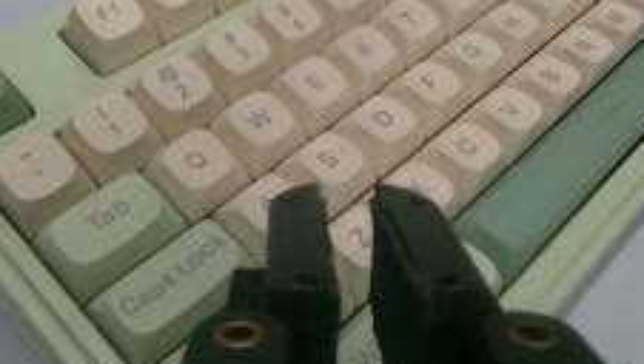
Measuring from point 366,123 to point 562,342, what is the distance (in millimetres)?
91

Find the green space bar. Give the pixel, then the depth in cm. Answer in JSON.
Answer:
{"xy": [591, 129], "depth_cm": 16.3}

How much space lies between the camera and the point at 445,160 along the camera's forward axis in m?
0.149

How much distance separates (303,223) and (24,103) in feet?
0.296

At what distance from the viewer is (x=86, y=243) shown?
12.1 cm

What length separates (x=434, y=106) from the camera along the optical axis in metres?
0.158

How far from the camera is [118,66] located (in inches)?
6.04

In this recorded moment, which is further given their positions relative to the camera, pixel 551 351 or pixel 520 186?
pixel 520 186

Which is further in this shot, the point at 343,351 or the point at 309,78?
the point at 309,78

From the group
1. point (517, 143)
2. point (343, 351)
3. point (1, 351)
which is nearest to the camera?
point (343, 351)

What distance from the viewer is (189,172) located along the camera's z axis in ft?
0.443

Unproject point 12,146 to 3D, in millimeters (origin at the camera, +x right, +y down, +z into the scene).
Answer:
(-66, -8, 127)

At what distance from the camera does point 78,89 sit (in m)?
0.148

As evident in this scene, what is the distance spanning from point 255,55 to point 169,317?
7.0 cm

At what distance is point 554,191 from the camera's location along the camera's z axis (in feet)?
0.495

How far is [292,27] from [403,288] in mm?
102

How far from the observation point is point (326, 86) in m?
0.156

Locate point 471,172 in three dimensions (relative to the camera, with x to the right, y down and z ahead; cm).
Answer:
(3.5, -0.2, 14.8)
